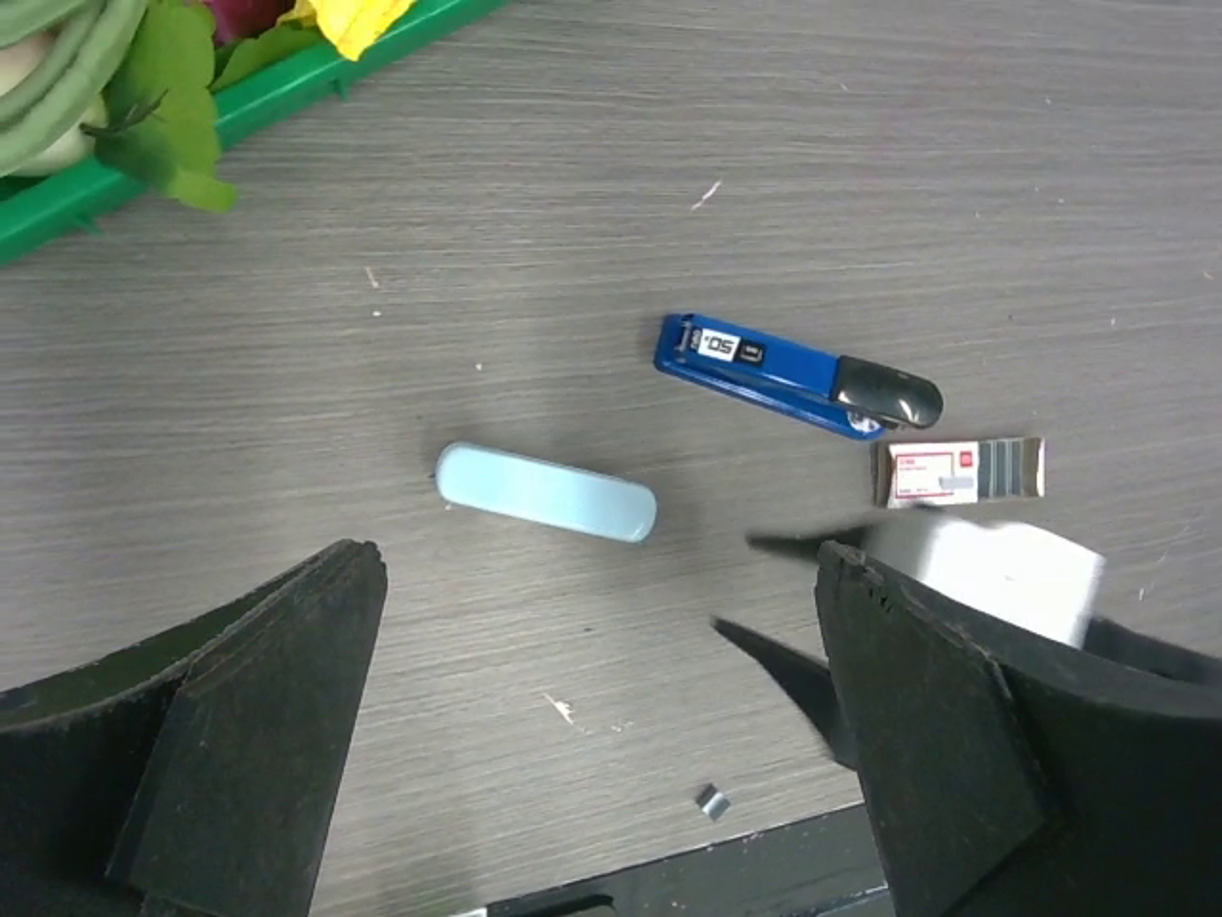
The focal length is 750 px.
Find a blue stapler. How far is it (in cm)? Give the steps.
Position in the image: (860, 400)
Edge pixels: (659, 344), (937, 421)
Size in pixels = sqrt((937 - 659)^2 + (421 - 344)^2) = 288 px
True size ≈ 15.2 cm
Distance from the camera = focal length * true size / size in pixels = 750 * 15.2 / 288 = 39.6 cm
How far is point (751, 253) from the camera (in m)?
0.425
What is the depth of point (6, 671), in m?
0.328
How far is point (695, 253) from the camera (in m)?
0.415
